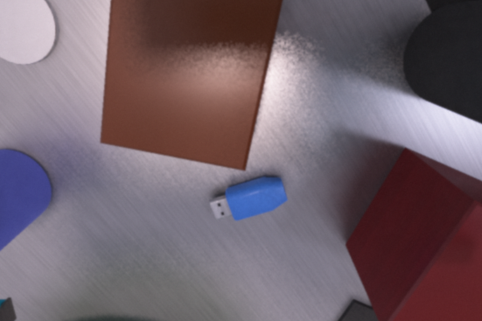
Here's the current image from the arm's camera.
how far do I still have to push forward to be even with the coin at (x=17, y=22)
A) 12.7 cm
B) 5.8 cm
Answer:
B
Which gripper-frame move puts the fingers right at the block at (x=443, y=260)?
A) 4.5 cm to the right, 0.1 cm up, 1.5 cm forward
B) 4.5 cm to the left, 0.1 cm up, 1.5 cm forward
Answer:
A
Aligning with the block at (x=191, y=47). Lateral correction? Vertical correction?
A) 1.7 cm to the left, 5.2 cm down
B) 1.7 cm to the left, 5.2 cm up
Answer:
B
